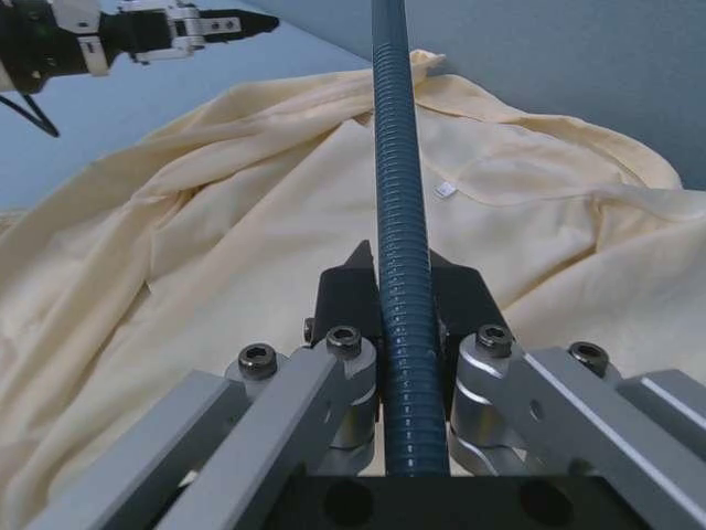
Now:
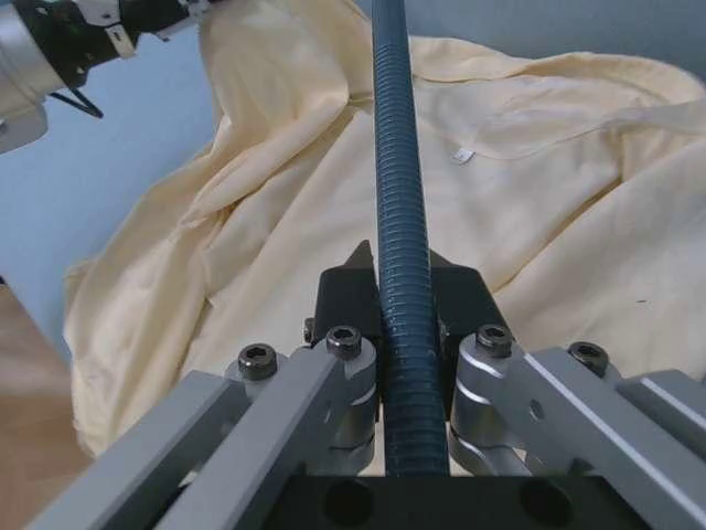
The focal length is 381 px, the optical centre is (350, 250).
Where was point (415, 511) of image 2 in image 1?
on the gripper
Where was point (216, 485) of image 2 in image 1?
on the gripper
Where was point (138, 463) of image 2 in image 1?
on the gripper
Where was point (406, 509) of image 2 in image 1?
on the gripper
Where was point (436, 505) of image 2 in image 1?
on the gripper
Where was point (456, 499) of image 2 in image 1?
on the gripper
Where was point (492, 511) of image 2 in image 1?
on the gripper
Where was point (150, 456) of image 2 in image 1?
on the gripper
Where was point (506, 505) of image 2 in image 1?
on the gripper
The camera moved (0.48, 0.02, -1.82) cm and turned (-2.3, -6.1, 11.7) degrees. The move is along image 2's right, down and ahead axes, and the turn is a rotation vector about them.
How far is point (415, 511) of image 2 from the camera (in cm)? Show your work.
In image 1: it moves with the camera, so can't triangulate
Depth by eye ≈ 5.2 cm
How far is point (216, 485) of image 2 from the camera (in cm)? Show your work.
In image 1: it moves with the camera, so can't triangulate
Depth by eye ≈ 5.3 cm
